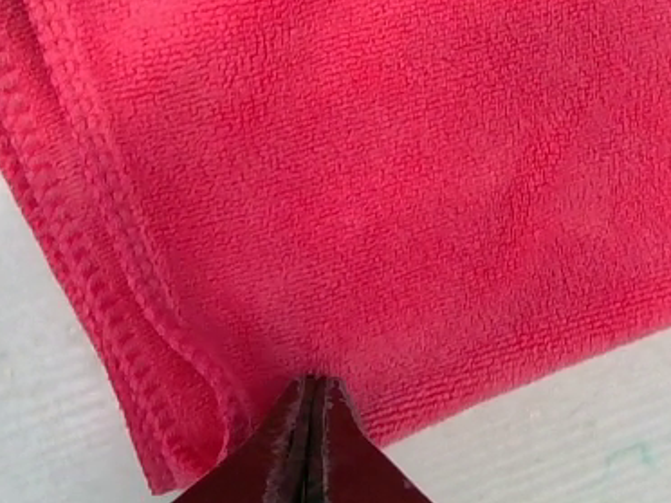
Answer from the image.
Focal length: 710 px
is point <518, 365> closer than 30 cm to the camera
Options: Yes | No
Yes
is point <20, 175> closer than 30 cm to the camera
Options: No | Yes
Yes
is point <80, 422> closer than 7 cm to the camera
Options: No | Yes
No
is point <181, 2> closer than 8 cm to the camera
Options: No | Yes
No
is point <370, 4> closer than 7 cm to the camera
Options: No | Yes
No
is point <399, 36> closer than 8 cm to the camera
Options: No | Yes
No
